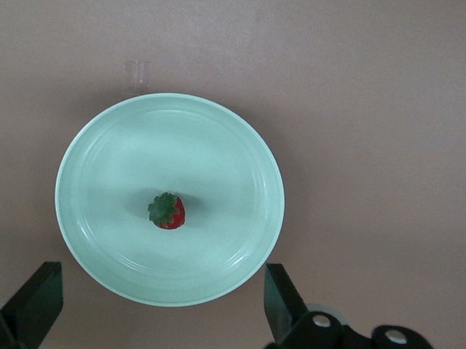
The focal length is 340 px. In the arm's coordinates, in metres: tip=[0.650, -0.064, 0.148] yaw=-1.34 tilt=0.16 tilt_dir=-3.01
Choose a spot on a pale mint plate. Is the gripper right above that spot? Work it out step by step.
Pale mint plate: pixel (179, 145)
Going straight down, the gripper lands at: (176, 169)
Offset right in the picture ≈ 0.003 m
Offset up in the picture ≈ 0.023 m
Picture right, in the arm's axes = (cos(yaw), sin(yaw)) = (cos(-1.34), sin(-1.34)) = (0.229, -0.973)
Picture up, in the arm's axes = (-sin(yaw), cos(yaw)) = (0.973, 0.229)
Move = offset right × picture right + offset up × picture up = 0.003 × (0.229, -0.973) + 0.023 × (0.973, 0.229) = (0.023, 0.002) m
Target = tip + move = (0.650, -0.064) + (0.023, 0.002) = (0.673, -0.062) m
Length of the move = √(0.023² + 0.002²) = 0.023 m
Lined up (within 0.02 m)? 0.023 ≥ 0.02, so no
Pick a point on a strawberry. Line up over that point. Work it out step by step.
Strawberry: pixel (166, 211)
Going straight down, the gripper lands at: (176, 169)
Offset right in the picture ≈ -0.008 m
Offset up in the picture ≈ -0.030 m
Picture right, in the arm's axes = (cos(yaw), sin(yaw)) = (cos(-1.34), sin(-1.34)) = (0.229, -0.973)
Picture up, in the arm's axes = (-sin(yaw), cos(yaw)) = (0.973, 0.229)
Move = offset right × picture right + offset up × picture up = -0.008 × (0.229, -0.973) + (-0.030) × (0.973, 0.229) = (-0.031, 0.001) m
Target = tip + move = (0.650, -0.064) + (-0.031, 0.001) = (0.619, -0.063) m
Length of the move = √((-0.031)² + 0.001²) = 0.031 m
Lined up before moving (within 0.02 m)? 0.031 ≥ 0.02, so no
